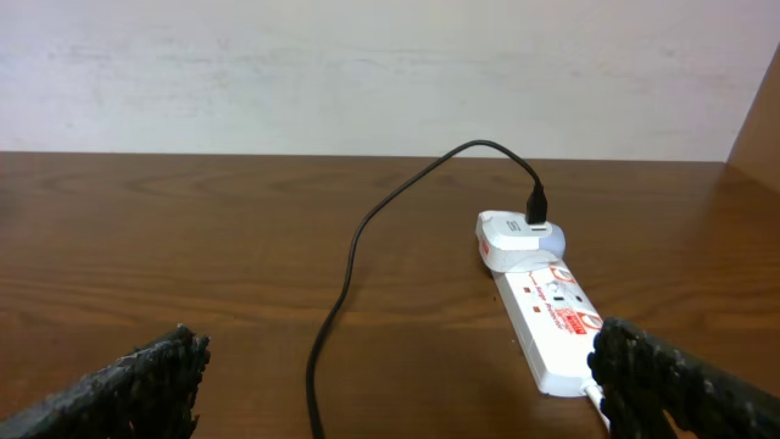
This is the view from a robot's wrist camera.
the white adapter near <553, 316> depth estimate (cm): 29.9
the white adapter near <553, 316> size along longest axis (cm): 15.3
